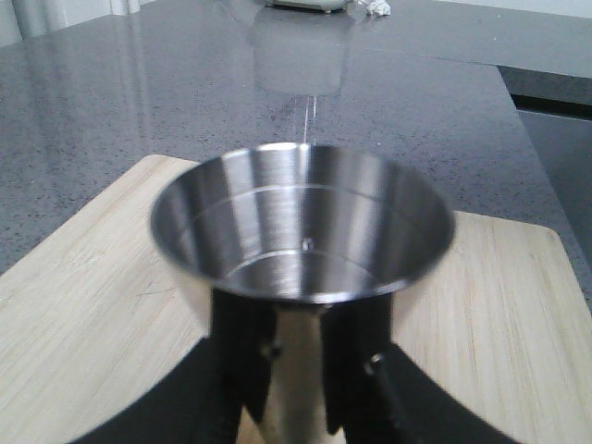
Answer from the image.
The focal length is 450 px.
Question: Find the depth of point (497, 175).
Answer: I'd estimate 390mm.

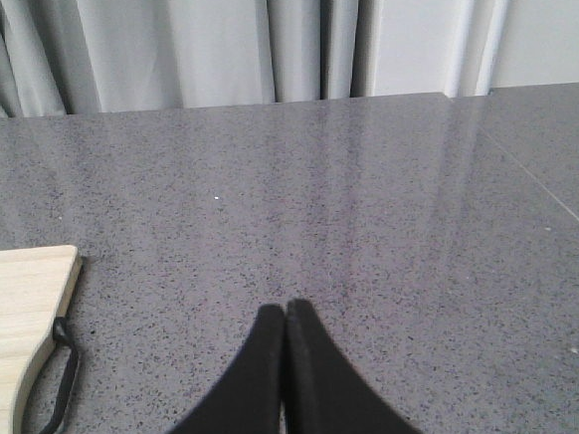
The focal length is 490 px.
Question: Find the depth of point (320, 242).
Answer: I'd estimate 448mm.

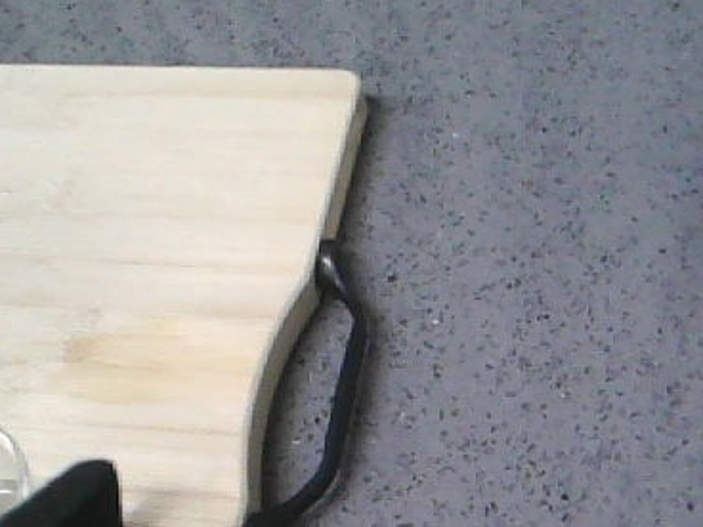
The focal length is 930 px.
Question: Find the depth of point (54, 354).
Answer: I'd estimate 310mm.

